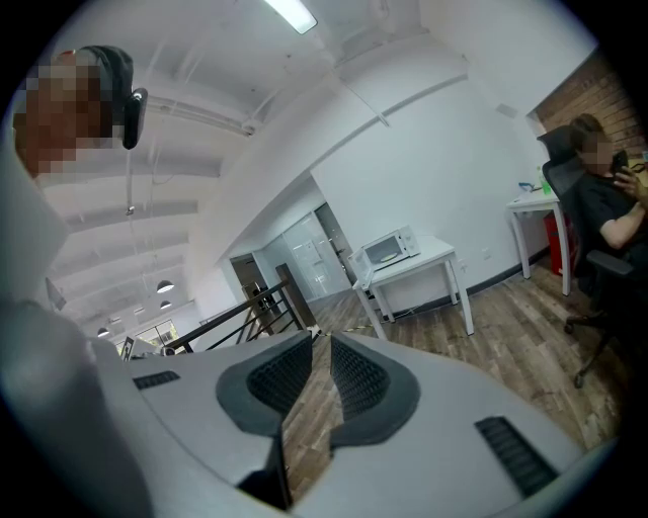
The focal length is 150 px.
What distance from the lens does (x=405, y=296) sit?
5.369 feet

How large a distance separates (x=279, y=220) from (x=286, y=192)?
2.266 m

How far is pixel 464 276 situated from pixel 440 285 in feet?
0.898

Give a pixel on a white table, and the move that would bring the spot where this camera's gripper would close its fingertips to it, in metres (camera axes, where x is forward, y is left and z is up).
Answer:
[429,257], offset (0.828, -0.744, 0.057)

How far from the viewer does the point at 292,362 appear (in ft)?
0.273

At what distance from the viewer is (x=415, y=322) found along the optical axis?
1.482 meters

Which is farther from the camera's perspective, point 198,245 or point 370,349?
point 198,245

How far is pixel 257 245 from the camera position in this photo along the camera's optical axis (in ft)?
16.692

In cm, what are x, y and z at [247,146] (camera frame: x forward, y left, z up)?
(209.3, 128.2, 189.8)

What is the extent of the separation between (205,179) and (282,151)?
221.0cm

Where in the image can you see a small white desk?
(532, 202)

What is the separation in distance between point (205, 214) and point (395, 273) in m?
4.345

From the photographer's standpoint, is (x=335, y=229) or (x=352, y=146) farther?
(x=335, y=229)

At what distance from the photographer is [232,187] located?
2490 millimetres

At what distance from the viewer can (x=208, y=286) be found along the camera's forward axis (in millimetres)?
4533

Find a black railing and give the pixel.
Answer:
(248,304)

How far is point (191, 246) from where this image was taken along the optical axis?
165.52 inches

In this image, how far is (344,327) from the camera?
91.11 inches

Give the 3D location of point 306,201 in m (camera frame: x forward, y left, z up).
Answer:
(3.782, 0.438, 1.447)

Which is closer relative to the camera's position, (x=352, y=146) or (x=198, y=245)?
(x=352, y=146)

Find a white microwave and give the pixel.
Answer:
(390,246)
